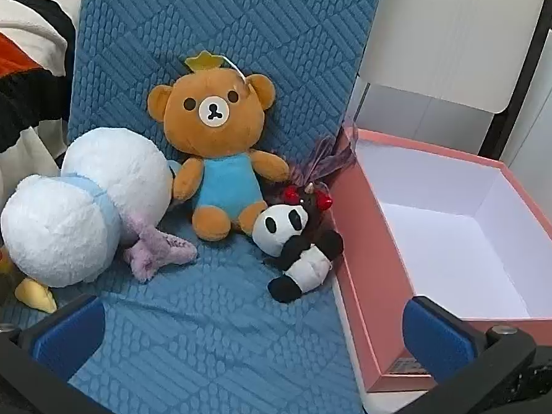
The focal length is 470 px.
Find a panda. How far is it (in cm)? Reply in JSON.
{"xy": [305, 262], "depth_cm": 52.2}
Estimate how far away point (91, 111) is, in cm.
59.5
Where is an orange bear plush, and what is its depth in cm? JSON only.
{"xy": [212, 117], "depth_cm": 53.8}
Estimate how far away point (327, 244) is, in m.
0.54
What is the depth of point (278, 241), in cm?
51.4
